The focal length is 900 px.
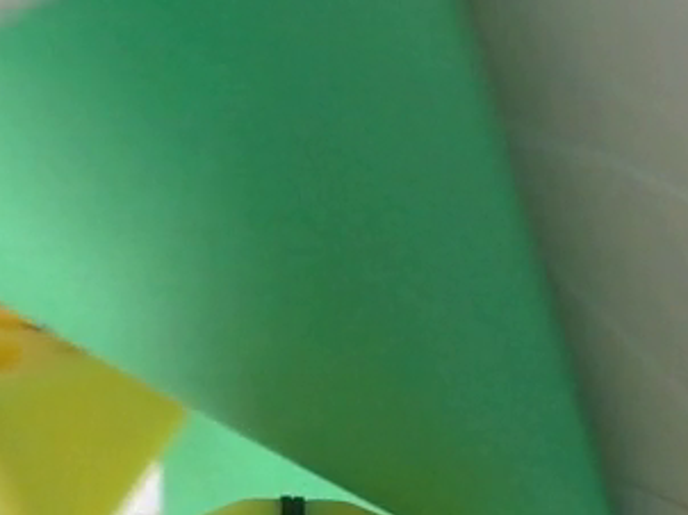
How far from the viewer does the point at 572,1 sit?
71mm

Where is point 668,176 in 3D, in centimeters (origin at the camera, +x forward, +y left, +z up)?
(7.1, -2.5, 0.6)

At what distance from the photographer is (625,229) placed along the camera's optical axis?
76 millimetres

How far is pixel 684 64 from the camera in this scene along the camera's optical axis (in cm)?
6.7

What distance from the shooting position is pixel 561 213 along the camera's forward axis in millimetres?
80

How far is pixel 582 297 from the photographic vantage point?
8.2 centimetres

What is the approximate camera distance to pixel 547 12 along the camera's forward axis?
0.073 m

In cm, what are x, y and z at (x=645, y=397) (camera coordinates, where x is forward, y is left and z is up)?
(8.2, -2.7, -1.2)

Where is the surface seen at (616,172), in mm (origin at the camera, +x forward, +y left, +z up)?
(75, -22, 7)

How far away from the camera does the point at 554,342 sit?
0.280 feet

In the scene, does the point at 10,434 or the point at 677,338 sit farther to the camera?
the point at 10,434

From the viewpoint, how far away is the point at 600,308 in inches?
3.21

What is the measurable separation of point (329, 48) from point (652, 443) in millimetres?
46

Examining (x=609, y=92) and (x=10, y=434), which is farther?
(x=10, y=434)

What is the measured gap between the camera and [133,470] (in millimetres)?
134

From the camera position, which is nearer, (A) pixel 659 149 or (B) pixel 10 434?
(A) pixel 659 149

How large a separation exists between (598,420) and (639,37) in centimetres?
3.7

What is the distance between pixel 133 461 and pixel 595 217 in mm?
84

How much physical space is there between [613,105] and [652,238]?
1.1 centimetres

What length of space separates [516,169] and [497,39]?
1.2 cm
